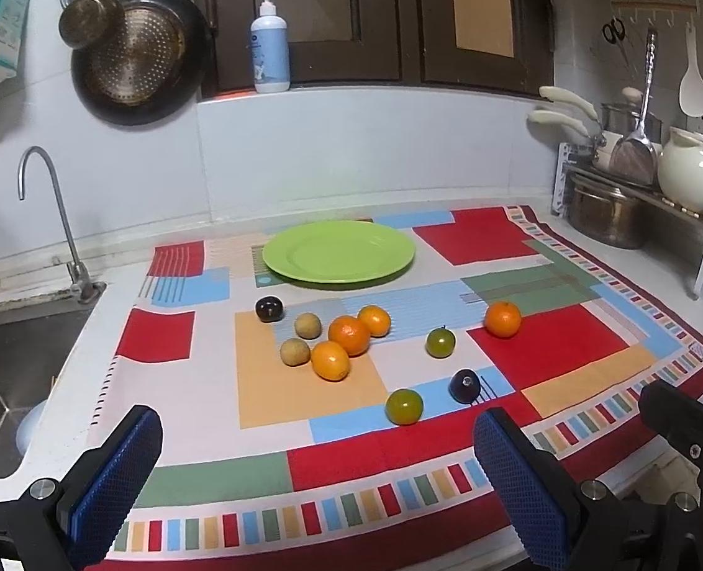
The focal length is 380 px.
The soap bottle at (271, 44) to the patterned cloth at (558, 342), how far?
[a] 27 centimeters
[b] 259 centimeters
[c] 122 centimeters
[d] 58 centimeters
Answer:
[d] 58 centimeters
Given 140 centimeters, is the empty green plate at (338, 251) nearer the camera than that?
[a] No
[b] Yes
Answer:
[b] Yes
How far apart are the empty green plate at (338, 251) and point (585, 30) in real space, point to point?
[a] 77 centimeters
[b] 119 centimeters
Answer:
[a] 77 centimeters
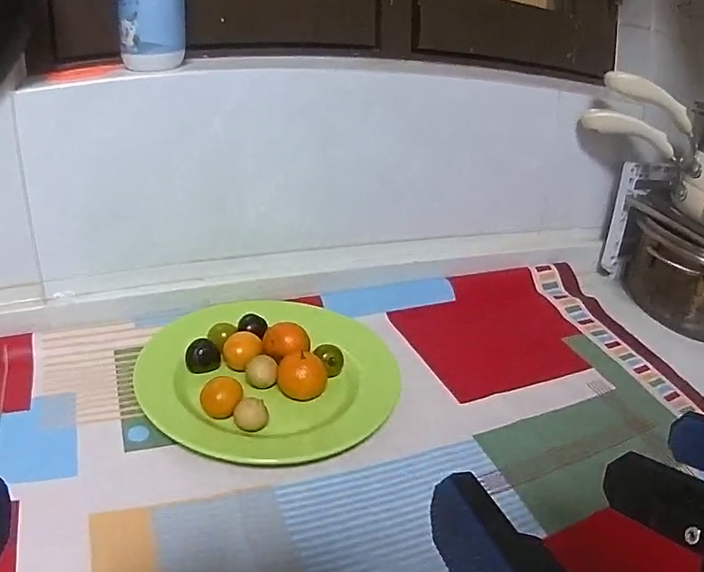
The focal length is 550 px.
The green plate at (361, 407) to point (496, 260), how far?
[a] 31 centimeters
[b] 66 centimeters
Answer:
[a] 31 centimeters
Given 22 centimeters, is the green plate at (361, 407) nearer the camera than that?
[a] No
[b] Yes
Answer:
[a] No
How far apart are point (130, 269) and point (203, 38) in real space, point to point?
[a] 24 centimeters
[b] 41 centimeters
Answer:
[a] 24 centimeters
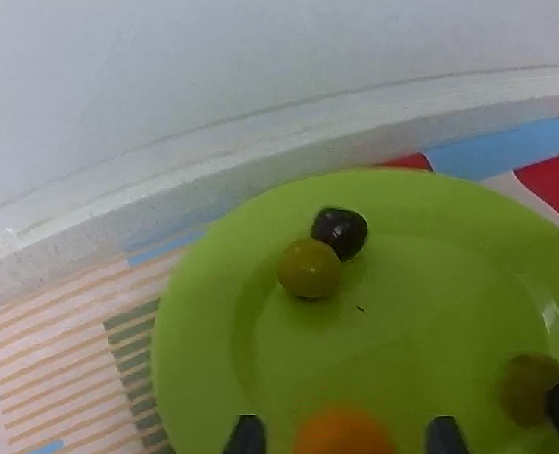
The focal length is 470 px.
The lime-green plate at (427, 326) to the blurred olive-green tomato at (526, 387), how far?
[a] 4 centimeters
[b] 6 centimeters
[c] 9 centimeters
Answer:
[b] 6 centimeters
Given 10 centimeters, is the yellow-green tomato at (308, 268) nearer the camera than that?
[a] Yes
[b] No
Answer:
[b] No
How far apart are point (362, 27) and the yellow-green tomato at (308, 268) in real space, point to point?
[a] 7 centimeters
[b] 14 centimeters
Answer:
[b] 14 centimeters
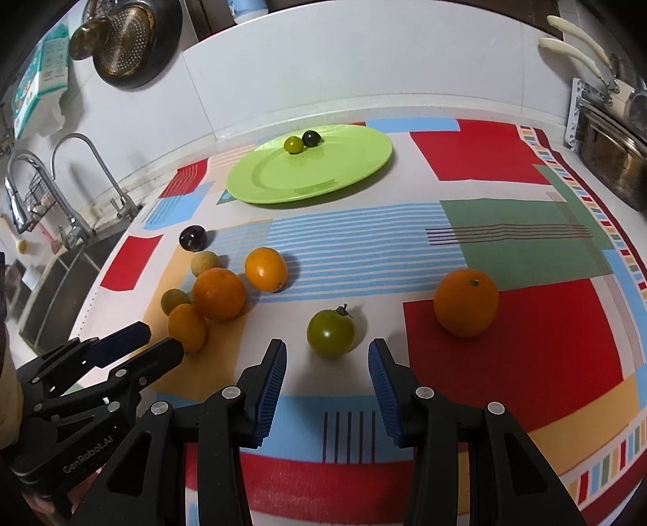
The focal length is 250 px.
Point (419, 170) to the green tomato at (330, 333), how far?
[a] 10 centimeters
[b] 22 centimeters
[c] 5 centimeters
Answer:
[b] 22 centimeters
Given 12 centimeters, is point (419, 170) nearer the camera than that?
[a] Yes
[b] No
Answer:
[b] No
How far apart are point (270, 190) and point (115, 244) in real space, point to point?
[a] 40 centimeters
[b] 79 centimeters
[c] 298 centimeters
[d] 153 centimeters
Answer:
[a] 40 centimeters
